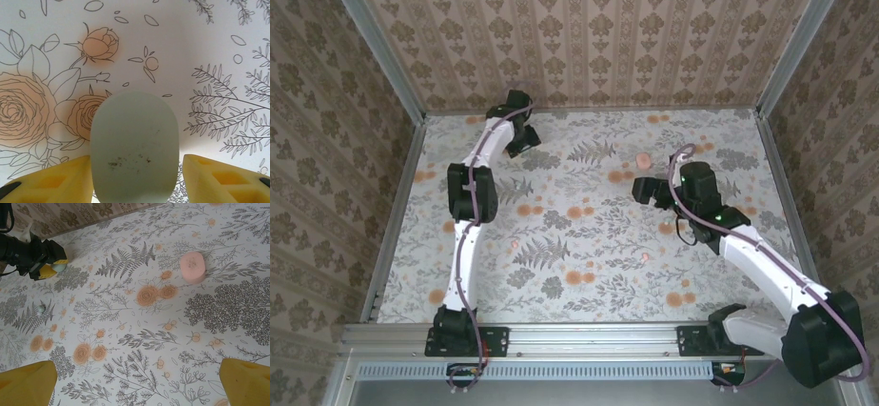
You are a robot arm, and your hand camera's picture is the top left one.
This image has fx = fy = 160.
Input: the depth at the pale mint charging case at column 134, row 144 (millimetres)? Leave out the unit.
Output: 70
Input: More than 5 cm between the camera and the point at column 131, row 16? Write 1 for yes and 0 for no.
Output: 1
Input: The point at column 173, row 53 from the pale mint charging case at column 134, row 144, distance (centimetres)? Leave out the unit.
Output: 5.7
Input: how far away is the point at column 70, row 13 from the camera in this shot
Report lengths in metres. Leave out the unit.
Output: 0.083
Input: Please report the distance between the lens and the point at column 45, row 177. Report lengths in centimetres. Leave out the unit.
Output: 6.6
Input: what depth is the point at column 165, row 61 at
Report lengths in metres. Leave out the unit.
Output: 0.095
